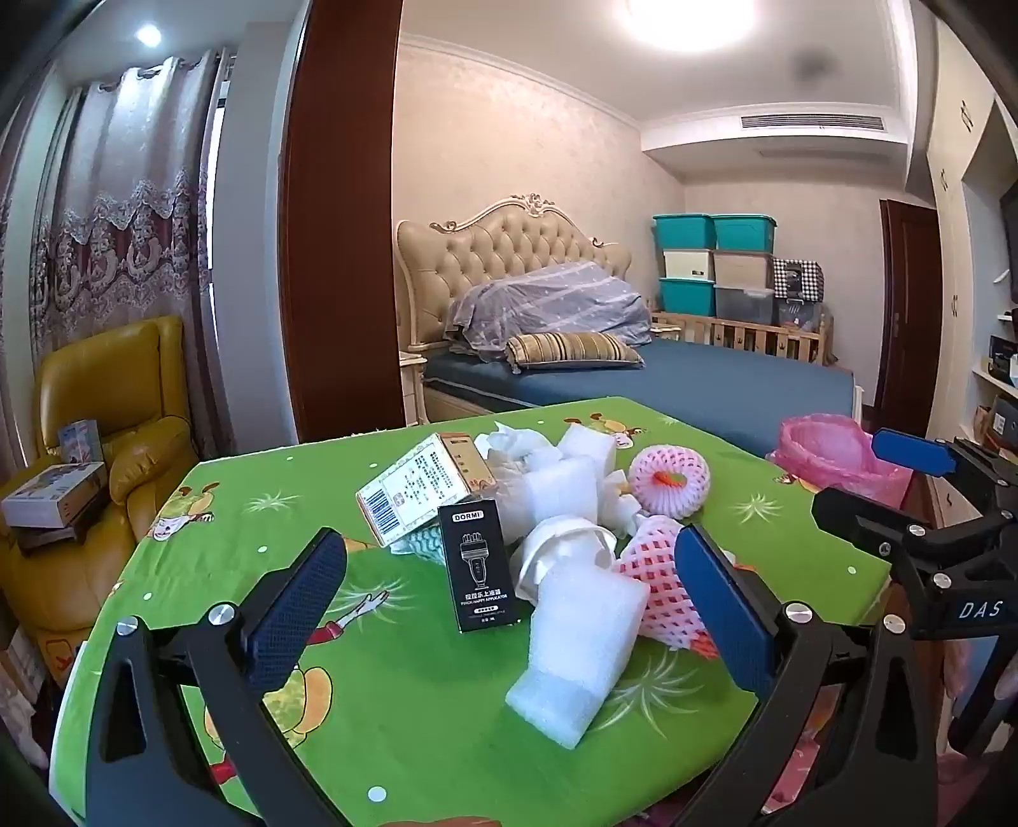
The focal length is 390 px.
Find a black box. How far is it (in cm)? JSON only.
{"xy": [474, 567], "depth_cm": 23.6}
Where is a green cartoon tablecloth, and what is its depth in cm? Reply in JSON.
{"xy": [395, 732], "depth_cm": 16.5}
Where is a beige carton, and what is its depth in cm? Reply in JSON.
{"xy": [420, 487], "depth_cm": 28.0}
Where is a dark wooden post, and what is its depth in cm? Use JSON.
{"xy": [344, 222], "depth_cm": 75.7}
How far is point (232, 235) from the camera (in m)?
1.14
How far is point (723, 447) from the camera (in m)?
0.52
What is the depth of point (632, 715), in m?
0.17
